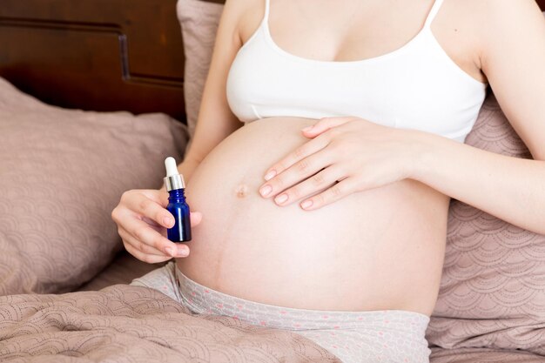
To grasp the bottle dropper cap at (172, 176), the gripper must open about 0.016 meters.
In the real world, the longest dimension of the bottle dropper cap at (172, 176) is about 0.034 meters.
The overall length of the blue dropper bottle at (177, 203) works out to 0.087 meters.
